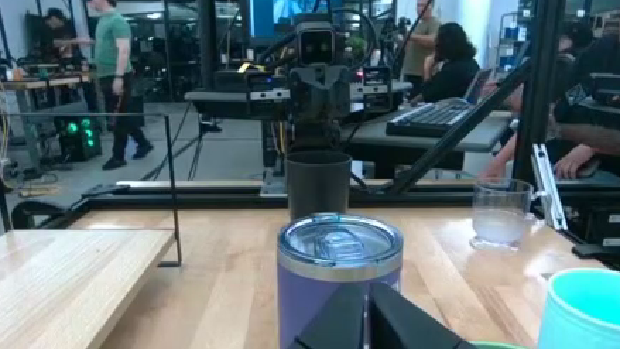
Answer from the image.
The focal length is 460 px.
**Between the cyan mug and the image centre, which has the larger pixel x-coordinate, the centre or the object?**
the object

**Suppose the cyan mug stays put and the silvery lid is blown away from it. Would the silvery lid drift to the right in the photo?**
no

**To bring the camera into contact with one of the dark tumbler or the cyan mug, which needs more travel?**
the dark tumbler

